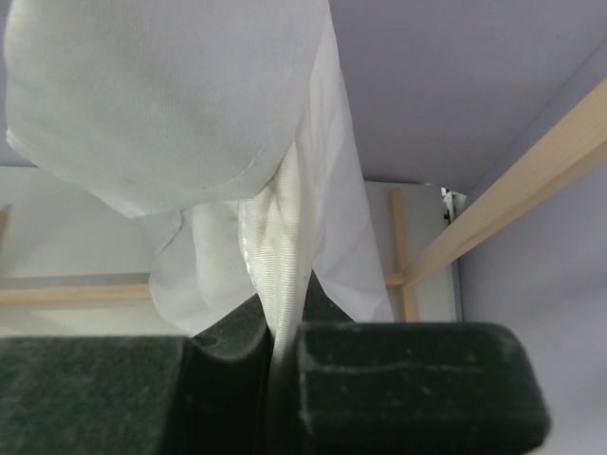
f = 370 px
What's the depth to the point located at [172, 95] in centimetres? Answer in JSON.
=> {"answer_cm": 7.7}
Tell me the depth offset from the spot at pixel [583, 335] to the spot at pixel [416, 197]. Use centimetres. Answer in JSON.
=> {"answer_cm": 25.8}
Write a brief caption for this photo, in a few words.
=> Gripper holding up white cloth
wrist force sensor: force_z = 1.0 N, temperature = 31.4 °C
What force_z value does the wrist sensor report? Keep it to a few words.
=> 1.0 N
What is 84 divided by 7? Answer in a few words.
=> 12
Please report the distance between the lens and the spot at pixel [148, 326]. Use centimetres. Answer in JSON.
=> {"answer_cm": 50.1}
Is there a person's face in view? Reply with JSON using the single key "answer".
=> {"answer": "no"}
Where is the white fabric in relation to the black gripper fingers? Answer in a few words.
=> Held between them
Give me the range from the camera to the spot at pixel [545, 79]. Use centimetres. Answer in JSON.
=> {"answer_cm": 34.9}
